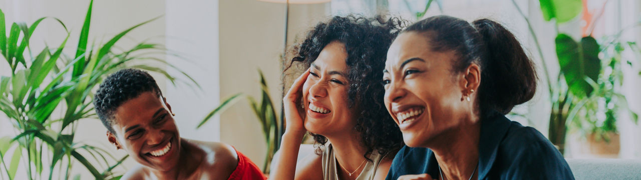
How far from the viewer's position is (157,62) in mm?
3611

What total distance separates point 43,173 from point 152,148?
200 centimetres

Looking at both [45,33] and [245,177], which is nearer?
[245,177]

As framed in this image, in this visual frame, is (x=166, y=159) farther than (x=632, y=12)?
No

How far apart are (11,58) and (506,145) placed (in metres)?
1.82

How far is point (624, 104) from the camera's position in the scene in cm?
299

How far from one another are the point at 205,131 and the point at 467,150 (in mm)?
2733

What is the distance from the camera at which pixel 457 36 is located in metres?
1.02

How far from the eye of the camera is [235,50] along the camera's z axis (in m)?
3.53

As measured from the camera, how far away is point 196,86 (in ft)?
11.8

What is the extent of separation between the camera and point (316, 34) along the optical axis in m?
1.50

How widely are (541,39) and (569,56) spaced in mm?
856

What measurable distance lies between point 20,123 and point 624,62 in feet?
11.3

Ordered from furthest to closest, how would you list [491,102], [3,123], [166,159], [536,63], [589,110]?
[589,110], [3,123], [166,159], [536,63], [491,102]

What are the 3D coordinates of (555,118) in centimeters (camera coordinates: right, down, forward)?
(127, 16, 290)

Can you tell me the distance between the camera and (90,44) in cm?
324

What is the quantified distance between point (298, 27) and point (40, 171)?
2206mm

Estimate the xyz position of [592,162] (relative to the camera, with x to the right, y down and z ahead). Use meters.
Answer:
(0.74, 0.20, 1.45)

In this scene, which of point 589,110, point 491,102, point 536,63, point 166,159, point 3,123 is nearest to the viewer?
point 491,102

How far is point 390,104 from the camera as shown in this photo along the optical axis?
104 centimetres

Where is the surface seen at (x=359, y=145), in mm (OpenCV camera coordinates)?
(106, 152, 1463)

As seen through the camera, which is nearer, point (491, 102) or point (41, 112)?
point (491, 102)

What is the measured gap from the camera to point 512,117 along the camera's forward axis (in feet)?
11.3
